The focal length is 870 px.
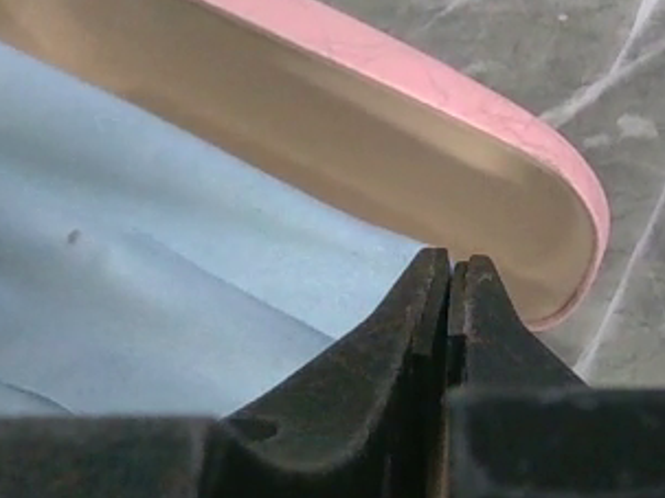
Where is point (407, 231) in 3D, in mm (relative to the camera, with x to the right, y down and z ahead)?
(17, -4, 189)

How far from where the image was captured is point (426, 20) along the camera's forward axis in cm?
19.8

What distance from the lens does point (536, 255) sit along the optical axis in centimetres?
17.1

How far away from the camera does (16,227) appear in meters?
0.171

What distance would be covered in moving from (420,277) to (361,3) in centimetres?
9.9

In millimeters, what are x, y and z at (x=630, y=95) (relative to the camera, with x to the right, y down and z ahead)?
(67, -34, 185)

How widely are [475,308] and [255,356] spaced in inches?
2.48

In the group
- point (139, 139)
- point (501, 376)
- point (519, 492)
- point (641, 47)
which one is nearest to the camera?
point (519, 492)

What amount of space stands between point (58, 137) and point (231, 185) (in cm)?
3.3

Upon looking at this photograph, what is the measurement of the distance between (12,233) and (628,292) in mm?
126

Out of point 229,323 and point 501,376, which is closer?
point 501,376

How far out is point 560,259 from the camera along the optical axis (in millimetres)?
167

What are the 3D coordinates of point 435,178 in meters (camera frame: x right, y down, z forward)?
(0.022, -0.015, 0.179)

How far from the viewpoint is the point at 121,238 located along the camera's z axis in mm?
167

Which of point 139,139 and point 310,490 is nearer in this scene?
point 310,490

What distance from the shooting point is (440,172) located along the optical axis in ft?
0.581

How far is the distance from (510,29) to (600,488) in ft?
0.569

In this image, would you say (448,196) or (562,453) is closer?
(562,453)

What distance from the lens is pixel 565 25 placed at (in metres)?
0.188

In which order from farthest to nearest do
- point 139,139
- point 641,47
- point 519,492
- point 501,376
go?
point 641,47, point 139,139, point 501,376, point 519,492

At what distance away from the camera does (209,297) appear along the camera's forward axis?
0.165 meters

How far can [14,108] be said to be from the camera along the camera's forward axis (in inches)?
6.50
